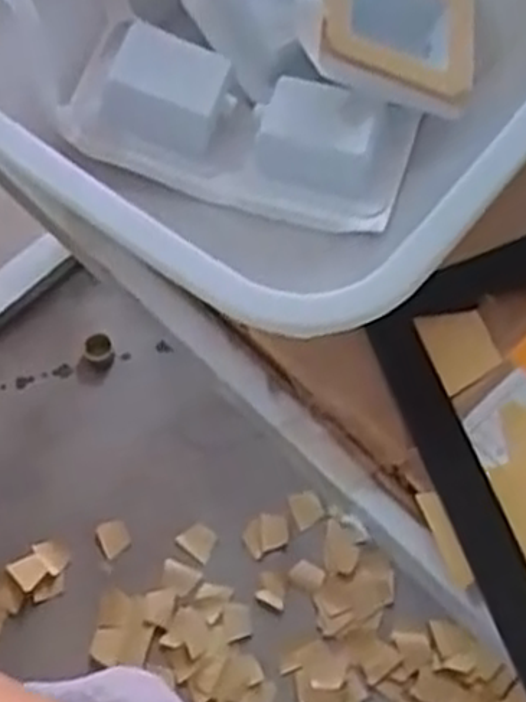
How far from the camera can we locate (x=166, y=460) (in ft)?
3.782

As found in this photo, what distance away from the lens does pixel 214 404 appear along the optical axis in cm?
116.5

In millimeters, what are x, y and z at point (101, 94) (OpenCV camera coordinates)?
(-79, -125, 492)

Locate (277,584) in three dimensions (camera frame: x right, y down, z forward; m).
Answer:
(0.015, 0.240, 1.040)

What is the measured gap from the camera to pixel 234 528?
1.133 m

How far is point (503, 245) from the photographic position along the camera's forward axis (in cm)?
48.2

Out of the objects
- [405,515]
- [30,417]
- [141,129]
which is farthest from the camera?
[30,417]

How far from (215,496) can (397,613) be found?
249 millimetres

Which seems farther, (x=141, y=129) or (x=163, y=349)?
(x=163, y=349)

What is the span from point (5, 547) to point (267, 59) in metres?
0.737

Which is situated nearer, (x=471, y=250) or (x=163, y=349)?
(x=471, y=250)

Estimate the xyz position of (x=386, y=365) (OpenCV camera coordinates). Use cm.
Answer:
(5.8, 0.7, 47.7)

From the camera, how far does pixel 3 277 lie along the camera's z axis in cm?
117.0

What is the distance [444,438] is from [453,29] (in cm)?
20.7

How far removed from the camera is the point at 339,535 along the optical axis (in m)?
1.057

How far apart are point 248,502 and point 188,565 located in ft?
0.420

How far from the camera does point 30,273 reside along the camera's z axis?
119.3cm

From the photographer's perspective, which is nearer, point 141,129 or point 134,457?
point 141,129

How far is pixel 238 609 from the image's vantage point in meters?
1.031

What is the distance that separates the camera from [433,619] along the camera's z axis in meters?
1.022

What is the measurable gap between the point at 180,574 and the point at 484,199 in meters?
0.720

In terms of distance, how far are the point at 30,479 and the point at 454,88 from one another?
0.763 meters

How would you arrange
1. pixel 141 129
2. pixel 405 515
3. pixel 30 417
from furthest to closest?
pixel 30 417
pixel 141 129
pixel 405 515
